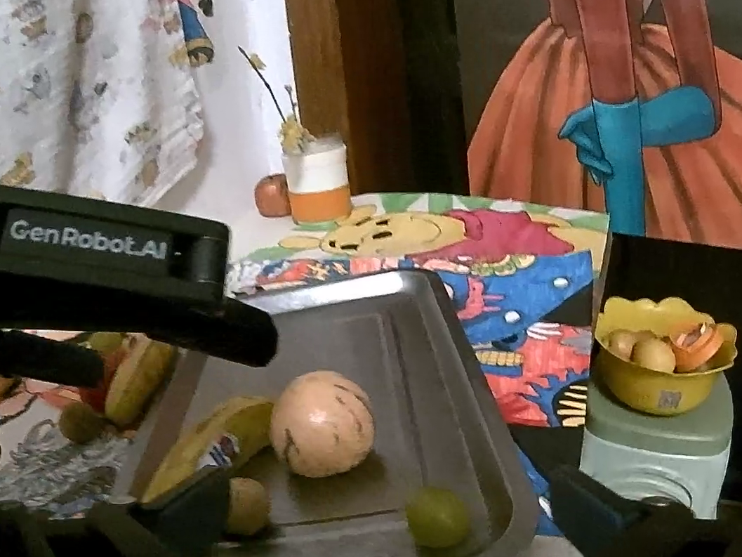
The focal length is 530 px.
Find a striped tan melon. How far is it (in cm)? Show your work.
Position in the image: (323, 425)
Opposite edges: (308, 372), (333, 475)
Apparent span = sqrt((333 - 308)^2 + (475 - 372)^2) = 106 px
Real span: about 5.1 cm
Distance from the camera = focal length * real span / apparent span = 530 * 5.1 / 106 = 25.5 cm
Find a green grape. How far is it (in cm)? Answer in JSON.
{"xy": [439, 516], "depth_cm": 20.4}
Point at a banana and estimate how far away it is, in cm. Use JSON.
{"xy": [206, 448], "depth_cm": 24.0}
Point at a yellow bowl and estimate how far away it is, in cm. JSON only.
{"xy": [641, 390], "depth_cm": 62.5}
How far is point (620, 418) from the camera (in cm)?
66.5
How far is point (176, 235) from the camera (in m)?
0.103
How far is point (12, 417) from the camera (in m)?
0.330
